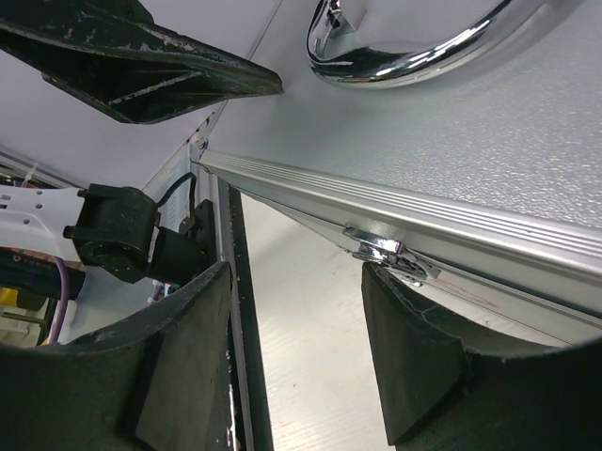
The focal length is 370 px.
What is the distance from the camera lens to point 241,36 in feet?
1.88

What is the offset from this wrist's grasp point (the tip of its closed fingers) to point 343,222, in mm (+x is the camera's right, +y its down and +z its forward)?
(18, -19, -8)

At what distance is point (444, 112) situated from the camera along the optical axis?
9.9cm

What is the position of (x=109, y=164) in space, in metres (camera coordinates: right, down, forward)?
(-0.365, -0.118, 0.696)

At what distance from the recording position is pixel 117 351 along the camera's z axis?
0.06 meters

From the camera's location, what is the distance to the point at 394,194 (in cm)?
10.0

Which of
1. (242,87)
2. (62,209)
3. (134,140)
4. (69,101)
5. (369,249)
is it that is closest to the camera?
(369,249)

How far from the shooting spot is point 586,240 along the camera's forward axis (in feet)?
0.21

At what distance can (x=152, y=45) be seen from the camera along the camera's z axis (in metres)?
0.14

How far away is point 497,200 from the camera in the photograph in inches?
3.13

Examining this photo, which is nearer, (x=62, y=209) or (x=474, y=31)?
(x=474, y=31)

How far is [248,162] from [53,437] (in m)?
0.13

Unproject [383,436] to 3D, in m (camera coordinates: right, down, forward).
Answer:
(0.053, 0.135, 0.235)

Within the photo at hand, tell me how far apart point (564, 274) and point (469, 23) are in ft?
0.25

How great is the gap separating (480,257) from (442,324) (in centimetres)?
2.1

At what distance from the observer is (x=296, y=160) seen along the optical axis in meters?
0.14

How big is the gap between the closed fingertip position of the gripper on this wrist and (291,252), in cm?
21.8

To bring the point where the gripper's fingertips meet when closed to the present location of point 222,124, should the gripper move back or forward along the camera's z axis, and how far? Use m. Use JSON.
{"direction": "forward", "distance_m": 0.052}

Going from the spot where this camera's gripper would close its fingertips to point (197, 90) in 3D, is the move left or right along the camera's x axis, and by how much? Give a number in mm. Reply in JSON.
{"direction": "left", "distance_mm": 47}

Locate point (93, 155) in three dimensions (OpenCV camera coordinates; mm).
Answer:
(-384, -132, 674)

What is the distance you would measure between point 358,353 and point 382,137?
201 mm

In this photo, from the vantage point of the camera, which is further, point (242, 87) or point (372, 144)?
point (242, 87)

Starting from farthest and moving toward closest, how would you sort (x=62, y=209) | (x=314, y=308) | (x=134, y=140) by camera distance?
(x=134, y=140) > (x=62, y=209) > (x=314, y=308)

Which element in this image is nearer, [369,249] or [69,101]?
[369,249]

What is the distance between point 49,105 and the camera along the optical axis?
1.942 ft

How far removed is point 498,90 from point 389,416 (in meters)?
0.09

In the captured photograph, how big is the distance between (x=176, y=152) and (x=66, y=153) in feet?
0.63
